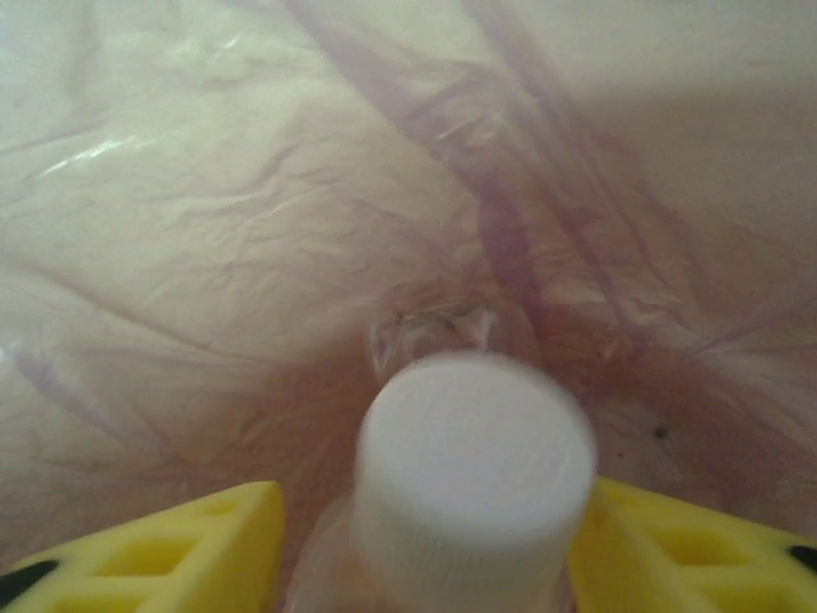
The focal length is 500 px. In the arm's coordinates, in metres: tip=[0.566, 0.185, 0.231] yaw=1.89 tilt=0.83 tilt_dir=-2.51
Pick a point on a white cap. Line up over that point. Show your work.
White cap: at (475, 460)
Spot straight below the gripper: (421, 502)
Gap right in the image ~ 0.016 m
Gap up in the image ~ 0.006 m
Image right, in the arm's axes = (cos(yaw), sin(yaw)) = (cos(1.89), sin(1.89)) = (-0.314, 0.949)
Image up, in the arm's axes = (-sin(yaw), cos(yaw)) = (-0.949, -0.314)
Move = gap right * image right + gap up * image up = 0.016 * (-0.314, 0.949) + 0.006 * (-0.949, -0.314) = (-0.011, 0.013) m
New position = tip + move = (0.566, 0.185) + (-0.011, 0.013) = (0.555, 0.198) m
Length of the move = sqrt((-0.011)**2 + 0.013**2) = 0.017 m
Lined up already (within 0.02 m)? 0.017 < 0.02, so yes
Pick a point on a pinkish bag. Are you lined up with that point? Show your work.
Pinkish bag: at (257, 192)
Spot straight below the gripper: (421, 502)
Gap right in the image ~ -0.034 m
Gap up in the image ~ 0.068 m
Image right, in the arm's axes = (cos(yaw), sin(yaw)) = (cos(1.89), sin(1.89)) = (-0.314, 0.949)
Image up, in the arm's axes = (-sin(yaw), cos(yaw)) = (-0.949, -0.314)
Move = gap right * image right + gap up * image up = -0.034 * (-0.314, 0.949) + 0.068 * (-0.949, -0.314) = (-0.054, -0.054) m
New position = tip + move = (0.566, 0.185) + (-0.054, -0.054) = (0.512, 0.131) m
Length of the move = sqrt((-0.054)**2 + (-0.054)**2) = 0.076 m
Lined up (within 0.02 m)? 0.076 >= 0.02, so no
